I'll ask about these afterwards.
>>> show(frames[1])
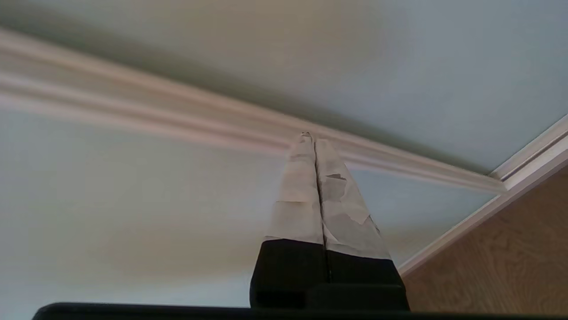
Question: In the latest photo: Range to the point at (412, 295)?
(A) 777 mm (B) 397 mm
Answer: A

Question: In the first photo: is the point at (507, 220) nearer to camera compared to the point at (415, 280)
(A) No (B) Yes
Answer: B

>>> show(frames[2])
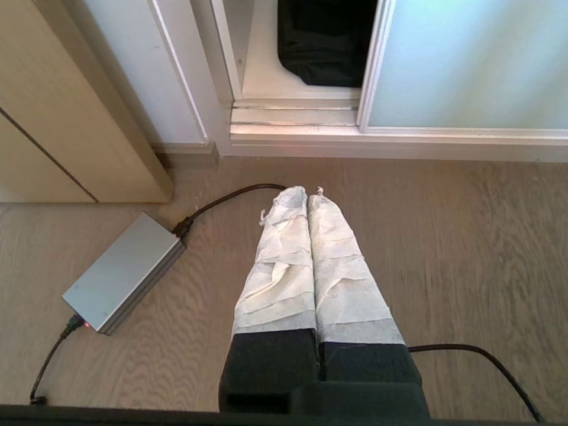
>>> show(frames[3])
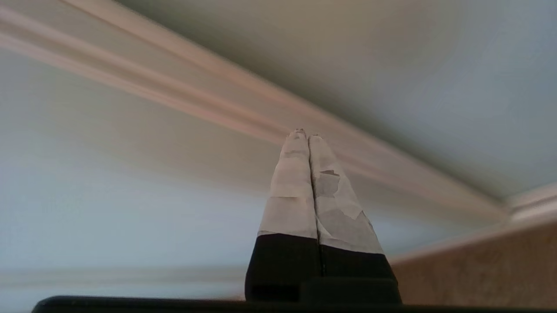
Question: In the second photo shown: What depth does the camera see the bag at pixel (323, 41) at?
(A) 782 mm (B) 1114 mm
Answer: A

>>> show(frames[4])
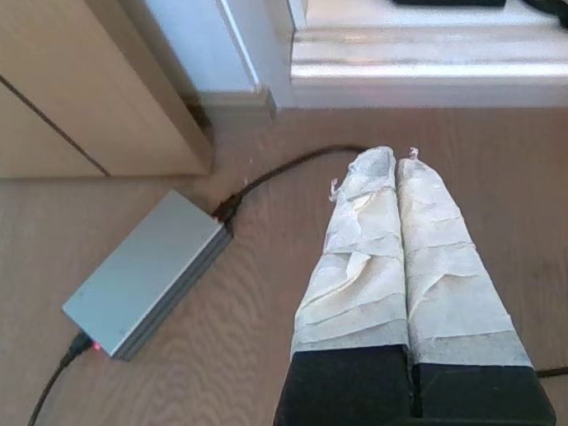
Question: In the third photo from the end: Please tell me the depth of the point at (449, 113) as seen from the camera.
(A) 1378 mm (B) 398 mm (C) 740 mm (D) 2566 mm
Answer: C

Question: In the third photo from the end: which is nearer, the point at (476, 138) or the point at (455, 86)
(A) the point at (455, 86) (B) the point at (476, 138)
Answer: A

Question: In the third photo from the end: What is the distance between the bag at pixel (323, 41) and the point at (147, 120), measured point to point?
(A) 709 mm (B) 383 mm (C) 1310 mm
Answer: B

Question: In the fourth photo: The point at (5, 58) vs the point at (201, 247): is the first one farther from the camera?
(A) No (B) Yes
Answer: A

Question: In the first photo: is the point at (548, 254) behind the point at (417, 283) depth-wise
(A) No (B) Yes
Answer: A

